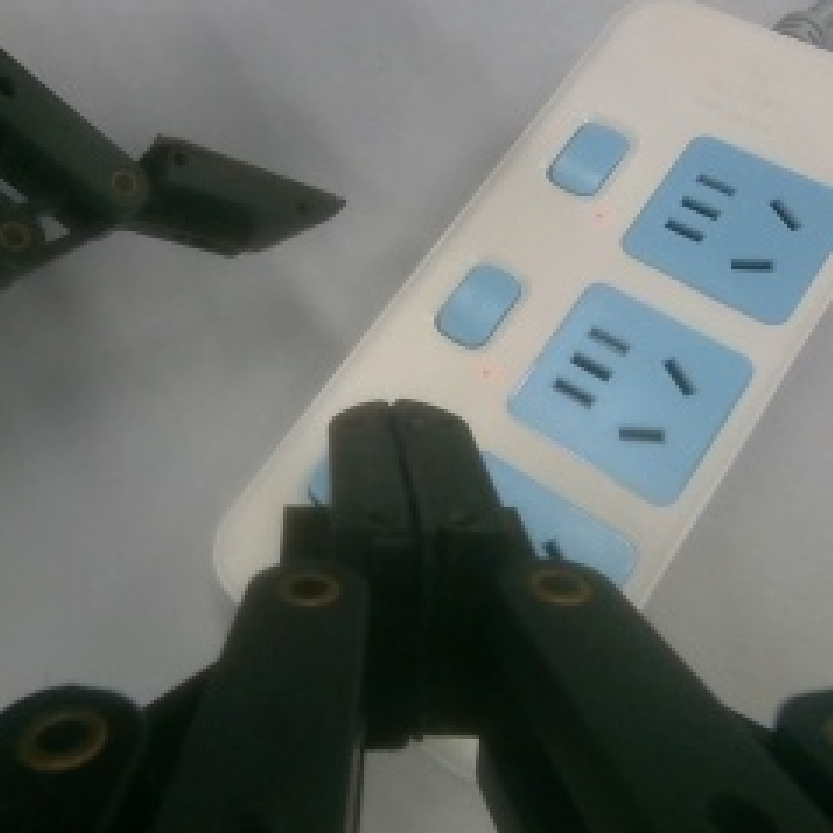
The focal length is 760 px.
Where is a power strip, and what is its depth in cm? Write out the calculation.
Pixel: (600, 316)
Edges: (441, 240), (730, 461)
Size in pixels = sqrt((730 - 441)^2 + (461 - 240)^2) = 364 px
Actual size: about 6.9 cm
Depth = focal length * actual size / size in pixels = 760 * 6.9 / 364 = 14.4 cm
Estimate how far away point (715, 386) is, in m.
0.138
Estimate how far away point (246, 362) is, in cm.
18.7
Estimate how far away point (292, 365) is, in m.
0.185
